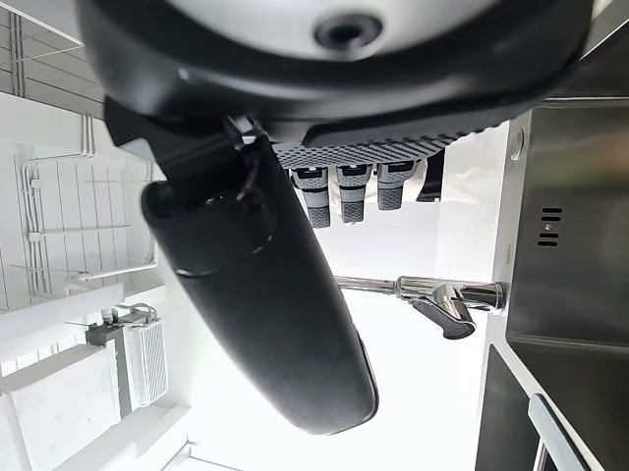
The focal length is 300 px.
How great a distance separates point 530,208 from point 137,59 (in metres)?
0.395

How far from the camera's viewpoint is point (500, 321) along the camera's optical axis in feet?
1.230

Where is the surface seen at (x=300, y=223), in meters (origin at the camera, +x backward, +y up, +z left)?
(-0.059, 0.004, 0.003)

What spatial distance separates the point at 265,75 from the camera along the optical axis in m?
0.046

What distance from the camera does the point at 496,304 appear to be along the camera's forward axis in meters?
0.370

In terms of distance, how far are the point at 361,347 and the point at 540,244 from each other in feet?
1.173

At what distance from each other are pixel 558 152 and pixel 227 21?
0.393 meters

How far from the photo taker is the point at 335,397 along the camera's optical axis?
0.073 meters

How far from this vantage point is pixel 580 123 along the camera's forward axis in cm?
30.2

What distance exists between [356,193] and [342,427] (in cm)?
10.8

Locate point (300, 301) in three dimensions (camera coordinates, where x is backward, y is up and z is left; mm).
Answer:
(-61, -12, 3)

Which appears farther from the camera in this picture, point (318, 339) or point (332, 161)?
point (332, 161)

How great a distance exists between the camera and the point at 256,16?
0.131 ft

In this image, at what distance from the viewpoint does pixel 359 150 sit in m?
0.083

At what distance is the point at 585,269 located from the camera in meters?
0.324

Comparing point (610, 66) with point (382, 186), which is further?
point (610, 66)

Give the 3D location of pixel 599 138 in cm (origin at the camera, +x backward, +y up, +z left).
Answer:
(-29.8, 10.8, -29.1)

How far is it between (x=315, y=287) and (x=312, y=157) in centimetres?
3.6

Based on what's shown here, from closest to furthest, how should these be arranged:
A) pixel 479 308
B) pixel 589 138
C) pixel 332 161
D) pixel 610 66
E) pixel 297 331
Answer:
pixel 297 331 → pixel 332 161 → pixel 610 66 → pixel 589 138 → pixel 479 308

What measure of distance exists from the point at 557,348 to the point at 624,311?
78mm

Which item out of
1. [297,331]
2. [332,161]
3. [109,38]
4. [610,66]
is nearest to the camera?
[109,38]

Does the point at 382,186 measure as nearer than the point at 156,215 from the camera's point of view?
No

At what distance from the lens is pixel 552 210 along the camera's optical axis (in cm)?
32.5
